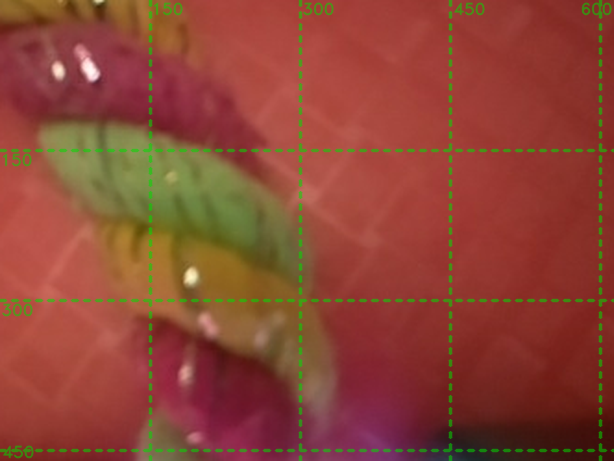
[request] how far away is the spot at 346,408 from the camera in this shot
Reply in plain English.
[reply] It's roughly 6.5 centimeters from the lens.
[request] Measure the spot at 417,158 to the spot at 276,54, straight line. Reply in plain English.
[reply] About 1.9 centimeters, straight-line.
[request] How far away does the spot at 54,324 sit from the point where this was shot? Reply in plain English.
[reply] Around 6.3 centimeters.
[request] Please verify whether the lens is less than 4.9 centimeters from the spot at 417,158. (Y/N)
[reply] N
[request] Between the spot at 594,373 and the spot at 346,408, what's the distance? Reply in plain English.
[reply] They're about 2.9 centimeters apart.
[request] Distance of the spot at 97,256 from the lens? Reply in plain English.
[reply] 6.5 centimeters from the camera.
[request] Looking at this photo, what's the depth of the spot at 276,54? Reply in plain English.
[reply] Depth: 6.9 centimeters.
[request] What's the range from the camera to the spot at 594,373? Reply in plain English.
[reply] Somewhere near 6.9 centimeters.
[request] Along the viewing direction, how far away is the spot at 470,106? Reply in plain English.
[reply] I'd say 7.0 centimeters.
